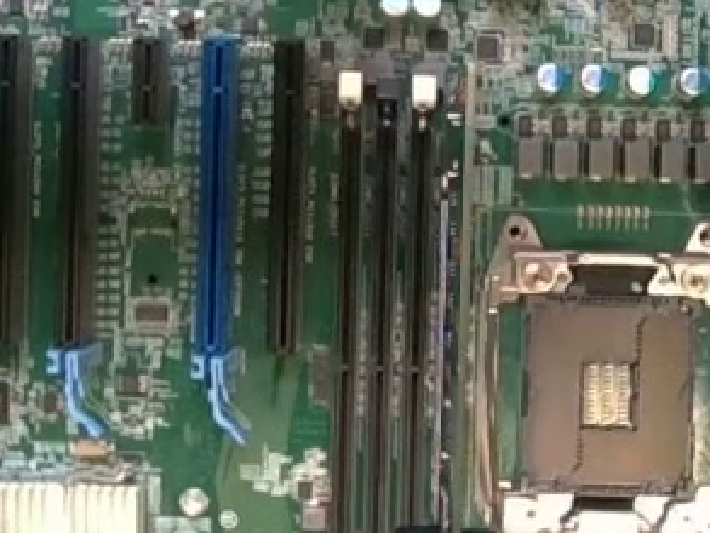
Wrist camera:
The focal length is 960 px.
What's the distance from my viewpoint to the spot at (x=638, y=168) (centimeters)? 27.4 cm
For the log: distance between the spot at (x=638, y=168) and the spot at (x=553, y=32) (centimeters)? 4.7 cm
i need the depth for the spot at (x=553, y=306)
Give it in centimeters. 28.2 cm
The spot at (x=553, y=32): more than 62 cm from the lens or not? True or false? False
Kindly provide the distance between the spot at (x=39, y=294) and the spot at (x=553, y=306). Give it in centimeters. 15.2 cm
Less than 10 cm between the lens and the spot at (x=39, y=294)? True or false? False
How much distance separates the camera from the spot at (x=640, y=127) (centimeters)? 27.9 cm
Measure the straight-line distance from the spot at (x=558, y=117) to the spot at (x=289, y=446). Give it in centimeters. 12.6 cm
